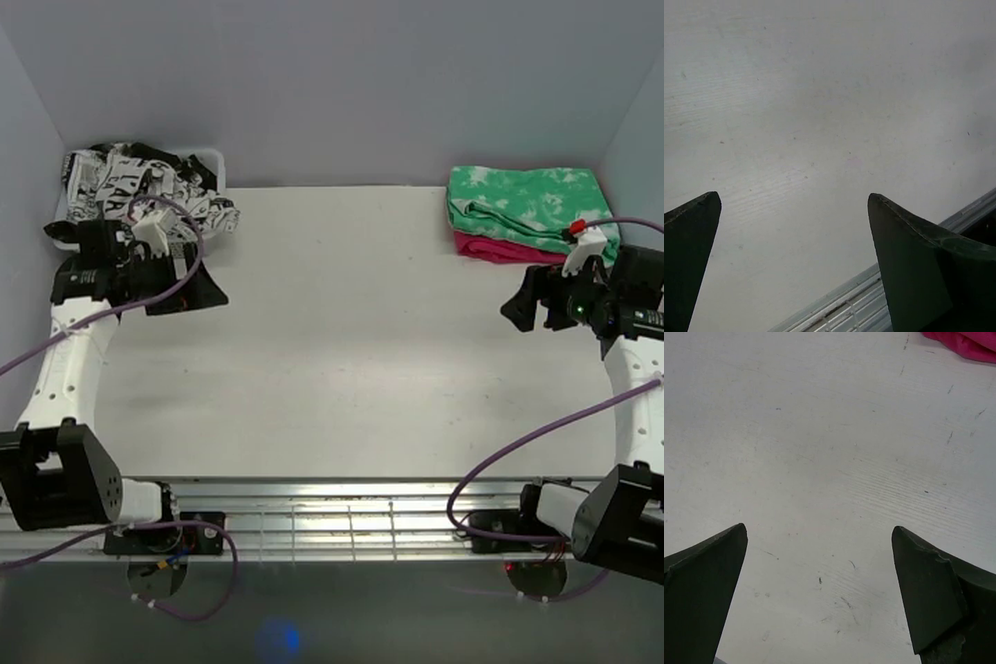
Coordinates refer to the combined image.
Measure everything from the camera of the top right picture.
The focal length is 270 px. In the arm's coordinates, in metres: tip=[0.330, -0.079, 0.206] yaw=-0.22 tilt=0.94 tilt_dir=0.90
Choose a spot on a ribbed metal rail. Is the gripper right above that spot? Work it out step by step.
Ribbed metal rail: pixel (850, 307)
Spot straight below the gripper: (715, 173)
Offset right in the image ≈ 0.213 m
Offset up in the image ≈ -0.231 m
Image right, in the arm's axes = (cos(yaw), sin(yaw)) = (cos(-0.22), sin(-0.22)) = (0.976, -0.218)
Image up, in the arm's axes = (-sin(yaw), cos(yaw)) = (0.218, 0.976)
Move = offset right * image right + offset up * image up = 0.213 * (0.976, -0.218) + (-0.231) * (0.218, 0.976) = (0.158, -0.272) m
Goal = tip + move = (0.330, -0.079) + (0.158, -0.272) = (0.488, -0.351) m
Distance to move = sqrt(0.158^2 + (-0.272)^2) = 0.315 m
Lined up (within 0.02 m)? 0.315 >= 0.02, so no
